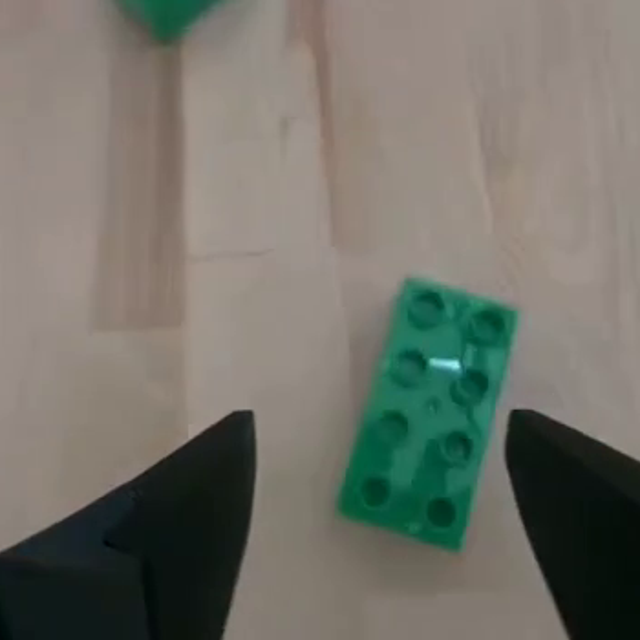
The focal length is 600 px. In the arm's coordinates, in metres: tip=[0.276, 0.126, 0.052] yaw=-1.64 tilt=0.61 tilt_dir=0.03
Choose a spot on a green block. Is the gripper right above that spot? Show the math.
Green block: at (430, 439)
Where the gripper would land: (377, 446)
Error right in the image ~ 0.013 m
Error up in the image ~ 0.002 m
Image right, in the arm's axes = (cos(yaw), sin(yaw)) = (cos(-1.64), sin(-1.64)) = (-0.069, -0.998)
Image up, in the arm's axes = (-sin(yaw), cos(yaw)) = (0.998, -0.069)
Move = error right * image right + error up * image up = 0.013 * (-0.069, -0.998) + 0.002 * (0.998, -0.069) = (0.001, -0.013) m
New position = tip + move = (0.276, 0.126) + (0.001, -0.013) = (0.277, 0.113) m
Distance to move = sqrt(0.001**2 + (-0.013)**2) = 0.013 m
Lined up (within 0.02 m)? 0.013 < 0.02, so yes
